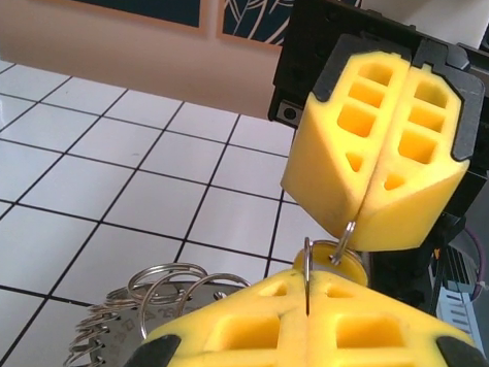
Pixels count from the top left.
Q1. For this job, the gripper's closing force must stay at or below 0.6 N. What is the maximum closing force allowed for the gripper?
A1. The maximum closing force allowed is 0.6 N.

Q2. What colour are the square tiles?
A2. White

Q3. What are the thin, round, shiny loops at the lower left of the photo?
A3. Metal rings

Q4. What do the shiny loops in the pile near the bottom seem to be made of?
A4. Metal

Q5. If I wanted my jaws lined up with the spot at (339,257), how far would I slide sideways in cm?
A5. Just about 1.0 cm right.

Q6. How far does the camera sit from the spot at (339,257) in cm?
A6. Its depth is about 11.0 cm.

